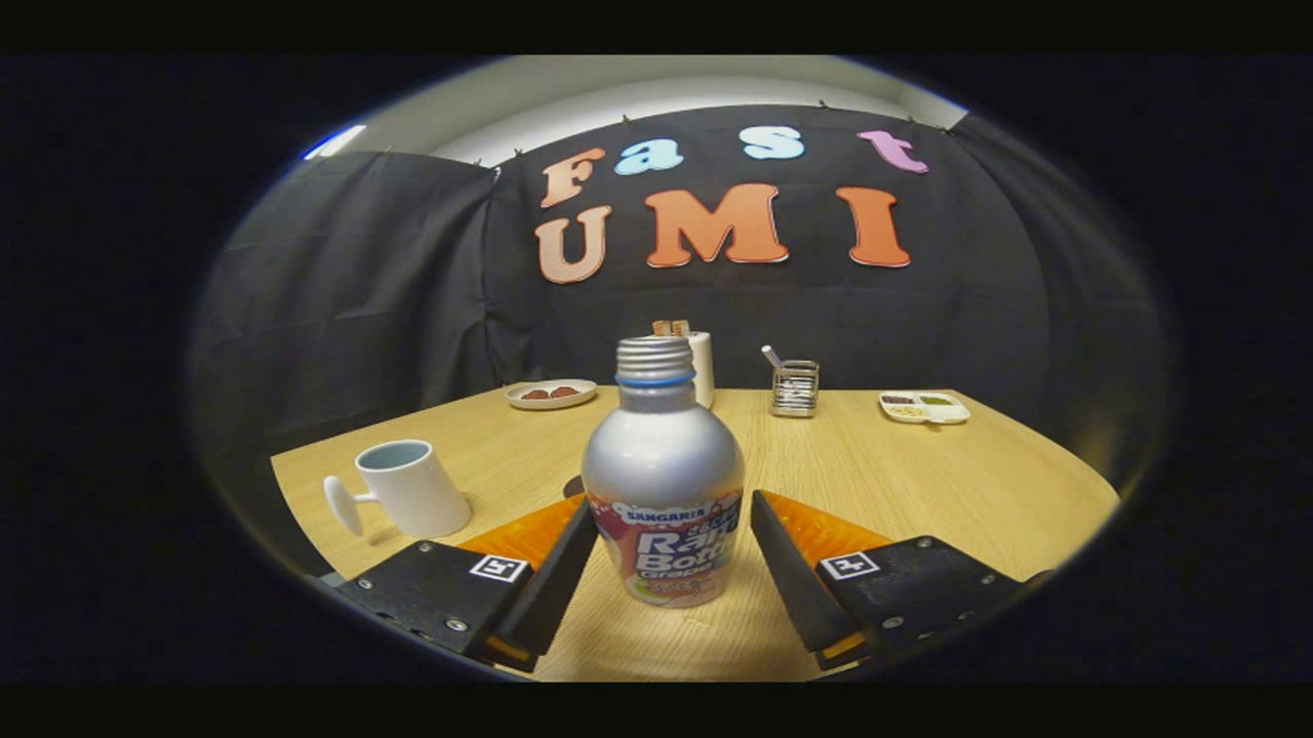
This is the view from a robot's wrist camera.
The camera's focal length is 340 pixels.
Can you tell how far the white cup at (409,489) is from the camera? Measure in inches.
8.3 in.
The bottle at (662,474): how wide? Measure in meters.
Maybe 0.065 m.
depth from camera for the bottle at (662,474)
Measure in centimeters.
The bottle at (662,474) sits about 11.7 cm away.
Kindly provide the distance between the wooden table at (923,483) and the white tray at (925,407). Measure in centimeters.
Just about 31.2 cm.
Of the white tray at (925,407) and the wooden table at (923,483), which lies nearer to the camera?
The wooden table.
